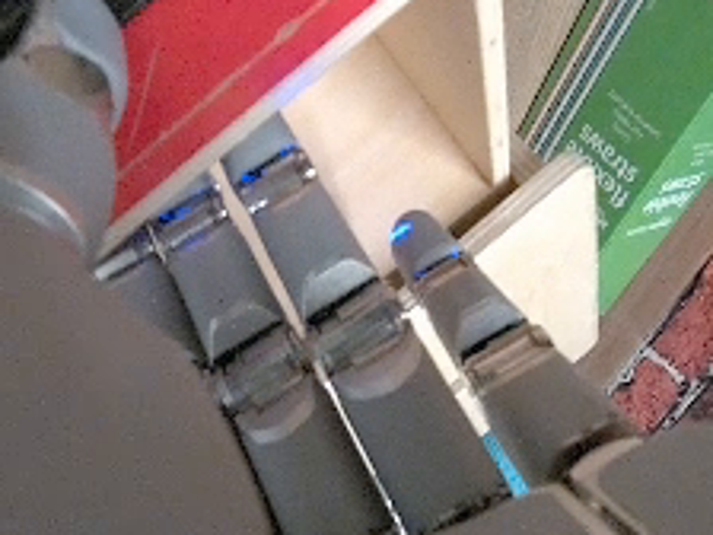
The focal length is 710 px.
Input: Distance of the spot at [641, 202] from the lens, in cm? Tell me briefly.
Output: The spot at [641, 202] is at a depth of 36.2 centimeters.
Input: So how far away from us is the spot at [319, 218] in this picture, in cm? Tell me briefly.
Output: The distance between the lens and the spot at [319, 218] is 13.8 centimeters.
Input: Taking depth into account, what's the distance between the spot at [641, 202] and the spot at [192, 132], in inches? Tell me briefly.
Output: The Euclidean distance from the spot at [641, 202] to the spot at [192, 132] measures 11.1 inches.
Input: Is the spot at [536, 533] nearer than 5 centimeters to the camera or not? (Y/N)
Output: N
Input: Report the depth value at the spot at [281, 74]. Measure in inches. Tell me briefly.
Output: Looking through the camera, the spot at [281, 74] is about 5.3 inches away.
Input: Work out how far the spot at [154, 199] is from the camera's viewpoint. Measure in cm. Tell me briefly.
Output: From the viewpoint of this photo, the spot at [154, 199] is 13.4 centimeters away.
